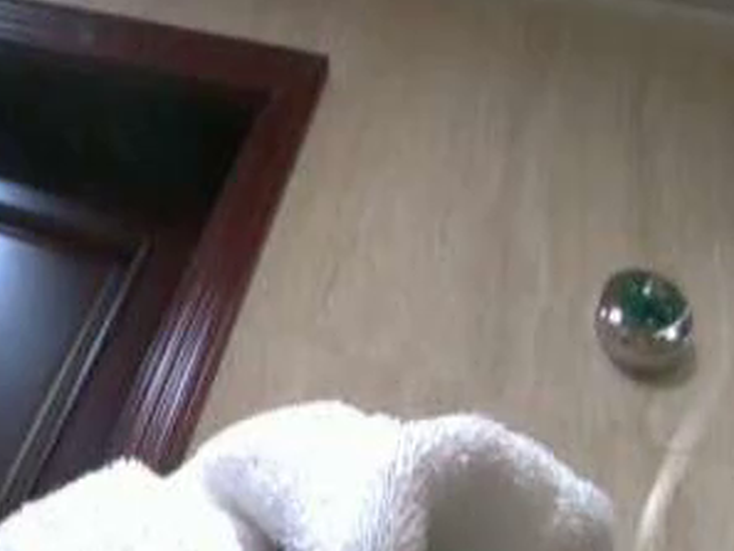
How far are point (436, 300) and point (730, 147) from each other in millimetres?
283

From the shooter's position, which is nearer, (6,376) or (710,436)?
(710,436)

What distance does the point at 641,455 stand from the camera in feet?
1.727

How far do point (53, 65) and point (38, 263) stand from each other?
14.0cm

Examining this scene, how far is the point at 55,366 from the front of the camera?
0.671 meters

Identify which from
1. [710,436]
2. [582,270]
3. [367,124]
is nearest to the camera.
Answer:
[710,436]

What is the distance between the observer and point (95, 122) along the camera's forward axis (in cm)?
72.6

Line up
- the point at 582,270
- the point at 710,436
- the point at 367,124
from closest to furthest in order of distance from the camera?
the point at 710,436
the point at 582,270
the point at 367,124

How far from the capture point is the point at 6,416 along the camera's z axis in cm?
63.3

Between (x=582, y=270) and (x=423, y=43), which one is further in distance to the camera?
(x=423, y=43)

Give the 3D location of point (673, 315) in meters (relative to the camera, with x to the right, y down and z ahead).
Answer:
(0.203, 0.020, 0.562)

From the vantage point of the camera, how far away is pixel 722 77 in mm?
750

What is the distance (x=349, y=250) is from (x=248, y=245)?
0.253 feet

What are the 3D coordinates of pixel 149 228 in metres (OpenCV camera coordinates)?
(-0.210, -0.034, 0.763)

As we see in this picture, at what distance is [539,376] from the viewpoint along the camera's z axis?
558 millimetres

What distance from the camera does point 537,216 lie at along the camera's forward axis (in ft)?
2.128

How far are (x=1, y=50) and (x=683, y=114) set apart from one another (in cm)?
60.0

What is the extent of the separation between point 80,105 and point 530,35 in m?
0.420

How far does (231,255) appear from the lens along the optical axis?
0.601m

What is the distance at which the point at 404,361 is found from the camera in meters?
0.562

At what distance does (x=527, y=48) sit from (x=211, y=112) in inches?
11.64

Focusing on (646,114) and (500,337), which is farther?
(646,114)

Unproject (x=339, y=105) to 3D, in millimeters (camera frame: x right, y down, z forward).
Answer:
(-25, -113, 717)
